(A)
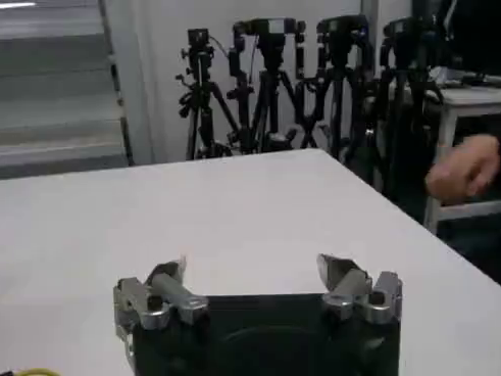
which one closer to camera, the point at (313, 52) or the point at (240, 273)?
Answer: point at (240, 273)
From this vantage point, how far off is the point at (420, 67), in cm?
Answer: 125.9
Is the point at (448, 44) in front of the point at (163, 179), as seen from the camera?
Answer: no
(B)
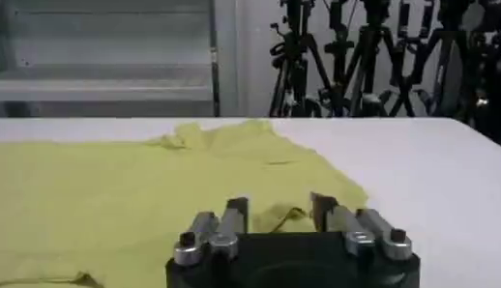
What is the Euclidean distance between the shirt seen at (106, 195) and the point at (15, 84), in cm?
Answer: 101.6
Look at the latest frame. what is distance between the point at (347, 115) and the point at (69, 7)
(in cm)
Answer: 114.2
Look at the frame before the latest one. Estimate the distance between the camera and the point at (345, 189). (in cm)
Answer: 53.0
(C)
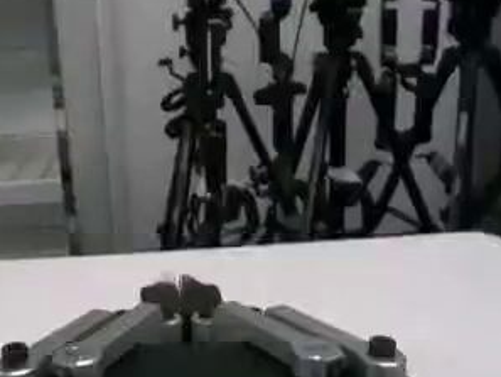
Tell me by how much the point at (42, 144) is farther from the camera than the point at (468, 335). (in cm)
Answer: 76.5
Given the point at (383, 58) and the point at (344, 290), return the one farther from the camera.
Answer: point at (383, 58)
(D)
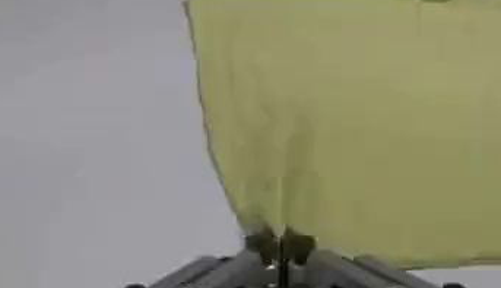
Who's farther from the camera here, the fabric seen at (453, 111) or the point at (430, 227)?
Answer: fabric seen at (453, 111)
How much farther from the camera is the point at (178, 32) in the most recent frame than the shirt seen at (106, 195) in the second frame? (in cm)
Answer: 13.1
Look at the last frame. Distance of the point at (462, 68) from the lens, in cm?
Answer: 42.4
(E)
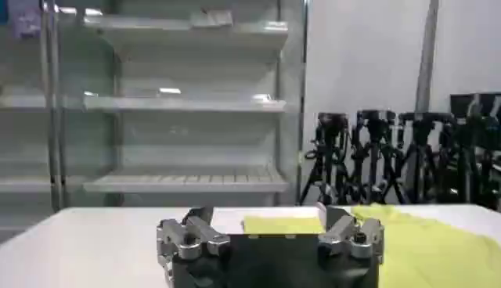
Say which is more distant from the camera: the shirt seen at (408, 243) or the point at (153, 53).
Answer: point at (153, 53)
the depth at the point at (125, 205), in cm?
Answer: 144.8
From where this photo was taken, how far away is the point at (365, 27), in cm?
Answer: 173.4
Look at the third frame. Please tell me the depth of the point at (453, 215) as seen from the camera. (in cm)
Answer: 112.0
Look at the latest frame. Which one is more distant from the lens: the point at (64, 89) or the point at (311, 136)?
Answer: point at (311, 136)
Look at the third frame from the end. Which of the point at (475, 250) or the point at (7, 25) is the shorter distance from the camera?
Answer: point at (475, 250)
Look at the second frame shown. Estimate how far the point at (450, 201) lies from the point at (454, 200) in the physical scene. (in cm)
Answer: 0.4
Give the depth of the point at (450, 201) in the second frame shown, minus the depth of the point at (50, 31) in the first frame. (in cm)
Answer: -67.3
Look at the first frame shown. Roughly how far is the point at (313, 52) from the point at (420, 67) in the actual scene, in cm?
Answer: 52.1
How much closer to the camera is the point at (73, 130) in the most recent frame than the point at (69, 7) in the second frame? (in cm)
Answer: 22.7
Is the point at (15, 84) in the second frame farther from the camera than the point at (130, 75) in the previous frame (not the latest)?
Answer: yes
